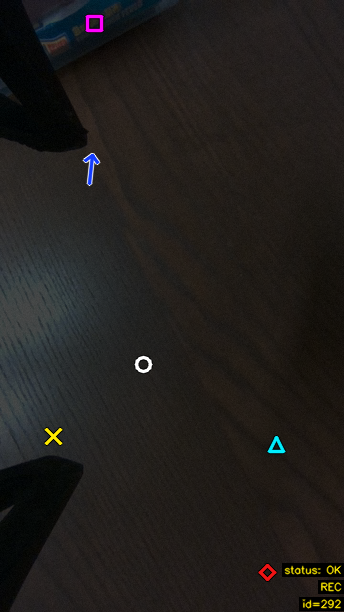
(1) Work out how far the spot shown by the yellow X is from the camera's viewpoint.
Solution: 8.9 in.
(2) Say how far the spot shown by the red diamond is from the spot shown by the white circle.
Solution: 6.1 in.
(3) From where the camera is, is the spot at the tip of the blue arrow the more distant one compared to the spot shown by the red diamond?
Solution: Yes.
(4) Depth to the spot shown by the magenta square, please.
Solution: 9.4 in.
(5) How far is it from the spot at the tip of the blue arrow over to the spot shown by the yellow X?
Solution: 8.7 in.
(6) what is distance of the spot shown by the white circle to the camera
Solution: 8.9 in.
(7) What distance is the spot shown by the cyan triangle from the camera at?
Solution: 8.2 in.
